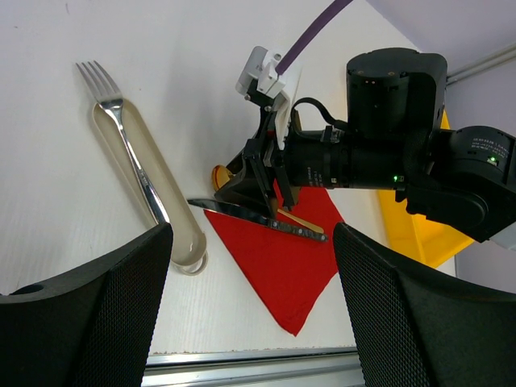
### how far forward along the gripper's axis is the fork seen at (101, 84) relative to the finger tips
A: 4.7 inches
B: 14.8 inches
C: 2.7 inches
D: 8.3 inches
D

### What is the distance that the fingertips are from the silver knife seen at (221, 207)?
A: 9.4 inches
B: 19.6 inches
A

